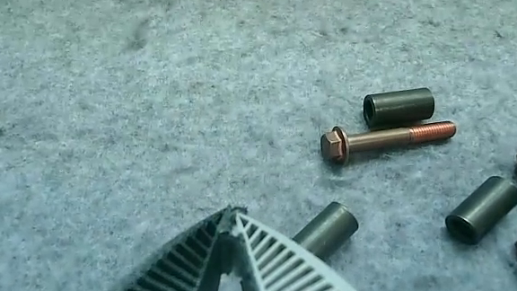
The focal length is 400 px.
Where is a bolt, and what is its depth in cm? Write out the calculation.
Position in the image: (386, 138)
Opposite edges: (321, 146), (454, 134)
Apparent size = √((454 − 321)² + (146 − 134)²) = 134 px
Physical size ≈ 7.5 cm
Distance from the camera = focal length × physical size / apparent size = 400 × 7.5 / 134 = 22.4 cm
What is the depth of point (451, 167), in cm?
21.9
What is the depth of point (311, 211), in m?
0.21
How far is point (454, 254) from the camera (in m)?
0.20
